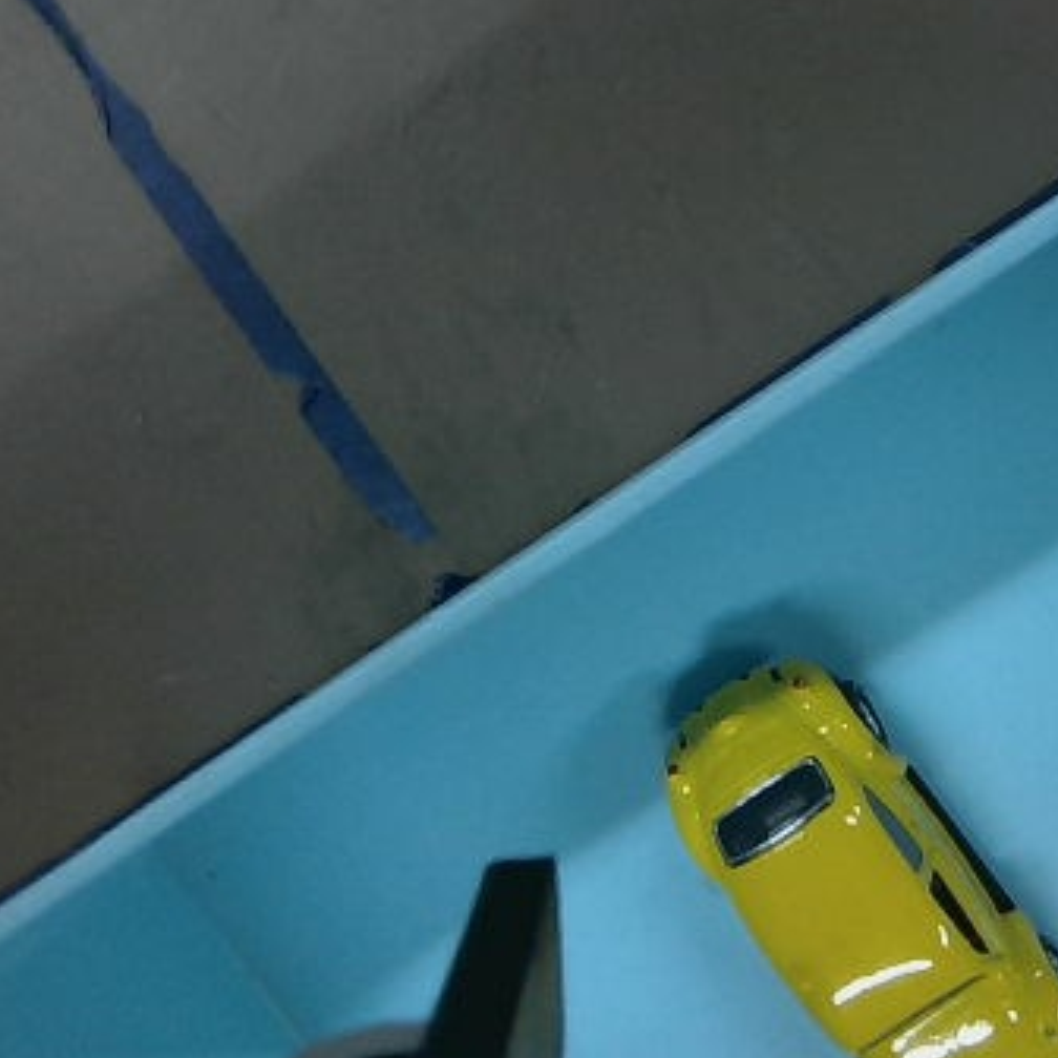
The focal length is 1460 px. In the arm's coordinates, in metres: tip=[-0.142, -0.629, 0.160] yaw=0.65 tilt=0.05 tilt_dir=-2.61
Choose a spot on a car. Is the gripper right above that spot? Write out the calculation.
Car: at (842, 861)
Going straight down, the gripper lands at: (821, 612)
Offset right in the image ≈ 0.003 m
Offset up in the image ≈ -0.042 m
Image right, in the arm's axes = (cos(yaw), sin(yaw)) = (cos(0.65), sin(0.65)) = (0.796, 0.605)
Image up, in the arm's axes = (-sin(yaw), cos(yaw)) = (-0.605, 0.796)
Move = offset right * image right + offset up * image up = 0.003 * (0.796, 0.605) + (-0.042) * (-0.605, 0.796) = (0.028, -0.032) m
Target = tip + move = (-0.142, -0.629) + (0.028, -0.032) = (-0.114, -0.661) m
Length of the move = sqrt(0.028^2 + (-0.032)^2) = 0.043 m
Lined up (within 0.02 m)? 0.043 >= 0.02, so no
